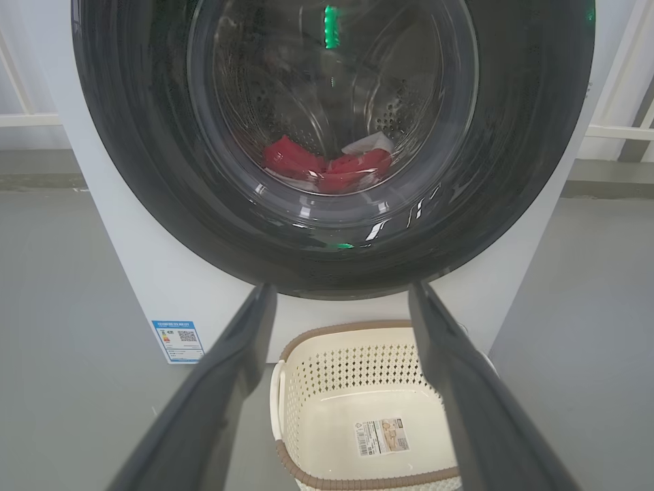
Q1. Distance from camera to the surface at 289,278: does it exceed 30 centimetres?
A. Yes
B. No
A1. A

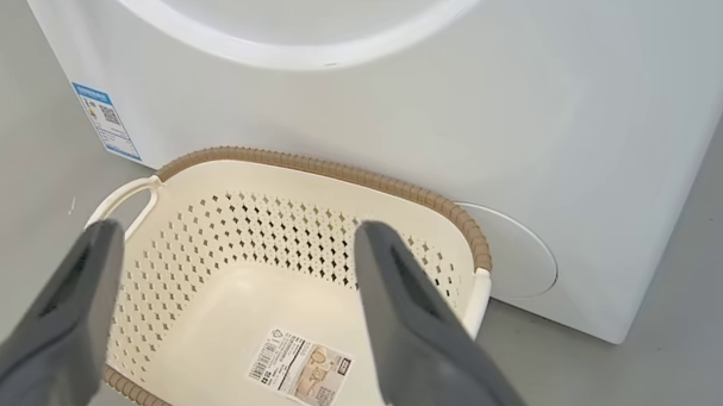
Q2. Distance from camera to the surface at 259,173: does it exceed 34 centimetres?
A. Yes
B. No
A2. A

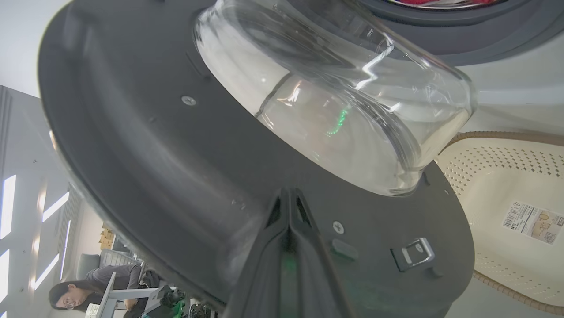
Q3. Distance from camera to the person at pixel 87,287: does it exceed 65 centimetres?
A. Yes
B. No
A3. A

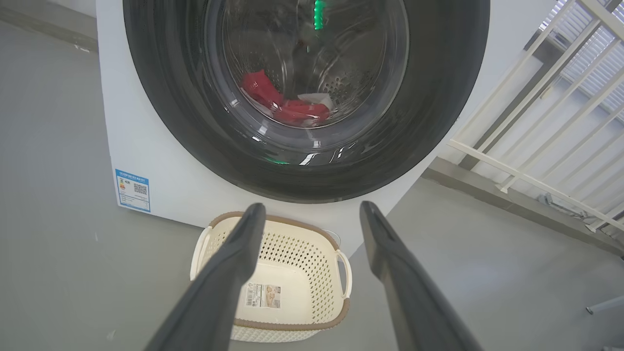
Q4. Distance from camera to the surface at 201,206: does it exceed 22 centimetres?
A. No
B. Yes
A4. B

